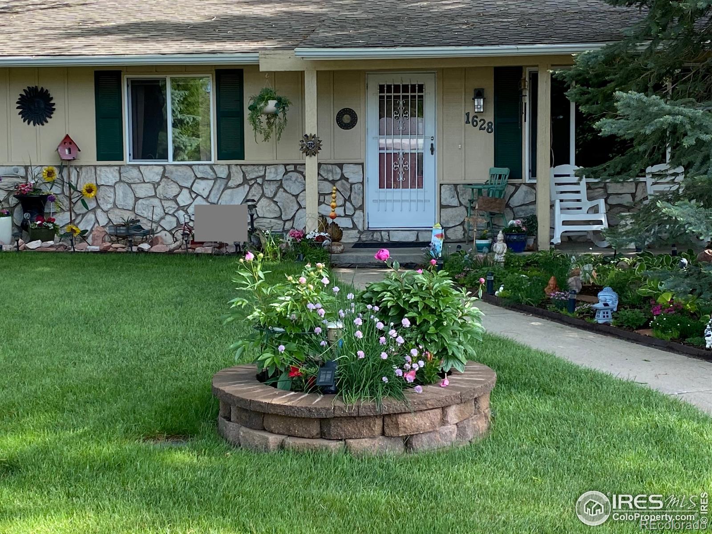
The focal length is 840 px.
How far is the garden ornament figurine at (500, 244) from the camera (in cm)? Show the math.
Edge pixels: (499, 231), (499, 262)
True size ≈ 36.0 cm
Size in pixels = 262 − 231 = 31 px
Distance from the camera = focal length × true size / size in pixels = 840 × 36.0 / 31 = 975.5 cm
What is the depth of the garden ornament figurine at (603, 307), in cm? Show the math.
Edge pixels: (611, 287), (597, 323)
True size ≈ 31.5 cm
Size in pixels = √((611 − 597)² + (323 − 287)²) = 39 px
Distance from the camera = focal length × true size / size in pixels = 840 × 31.5 / 39 = 678.5 cm
